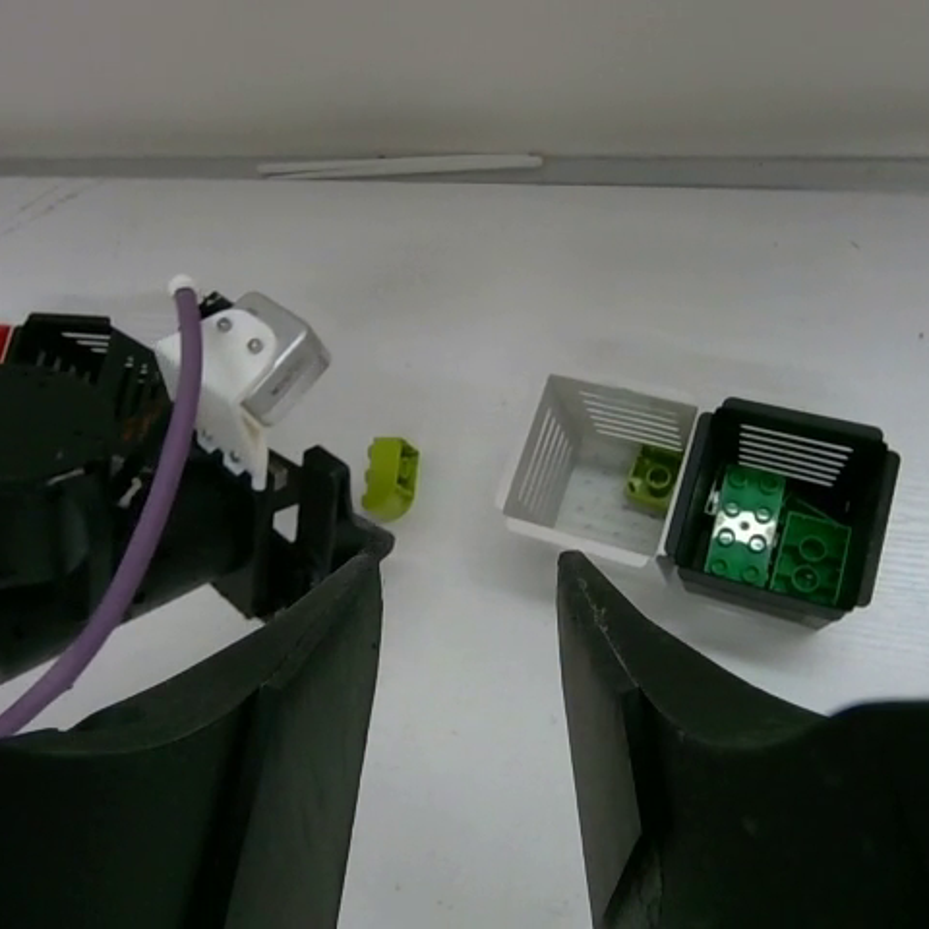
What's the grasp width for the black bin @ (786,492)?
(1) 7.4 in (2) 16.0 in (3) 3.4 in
3
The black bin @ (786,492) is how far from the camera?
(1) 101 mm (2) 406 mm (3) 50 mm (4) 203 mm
2
